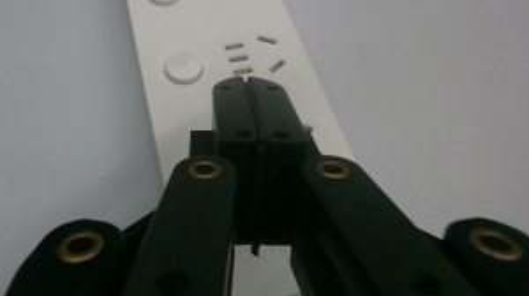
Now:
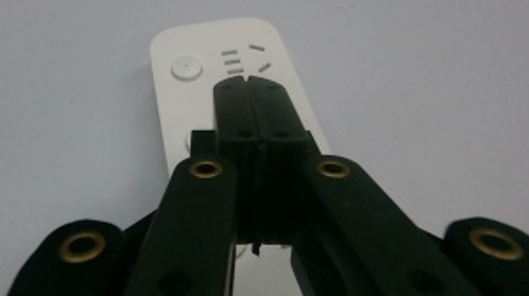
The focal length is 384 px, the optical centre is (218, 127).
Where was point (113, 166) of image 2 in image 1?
[80, 33]
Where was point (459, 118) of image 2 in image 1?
out of view
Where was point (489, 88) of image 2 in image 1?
out of view
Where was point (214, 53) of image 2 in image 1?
out of view
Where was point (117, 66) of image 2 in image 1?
out of view
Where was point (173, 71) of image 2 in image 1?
out of view
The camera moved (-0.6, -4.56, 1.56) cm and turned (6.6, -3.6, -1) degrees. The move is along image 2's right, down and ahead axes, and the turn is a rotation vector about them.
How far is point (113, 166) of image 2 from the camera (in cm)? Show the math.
Same point in image 1: (80, 33)
Lens distortion: small
Corrected for the turn = (80, 33) rotated by (-6.6, 3.6, 1) degrees = (110, 78)
Disparity in y = 78 − 166 = -88 px
Pixels from centre = 78 − 127 = -49 px
Depth = (focal length × move down − pixels from centre × move ahead) / disparity = (384 × (-4.56) − (-49) × 1.56) / (-88) = (-1751.04 − (-76.44)) / (-88) = -1674.6 / (-88) = 19.0 cm
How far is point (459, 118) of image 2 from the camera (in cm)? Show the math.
Same point in image 1: out of view, so can't triangulate
Depth by eye ≈ 20.7 cm
